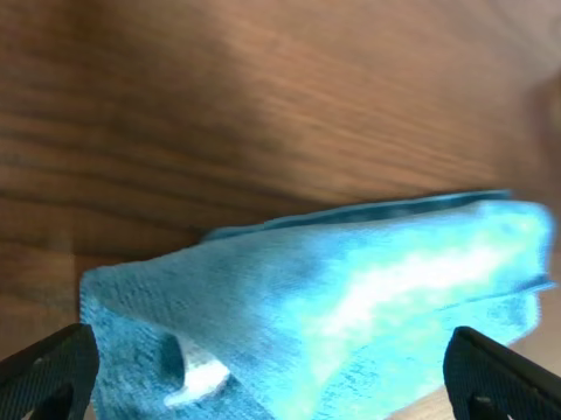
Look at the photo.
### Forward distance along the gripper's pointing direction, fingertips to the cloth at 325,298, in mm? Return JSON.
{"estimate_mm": 51}

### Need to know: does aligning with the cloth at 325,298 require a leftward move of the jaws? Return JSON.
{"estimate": false}

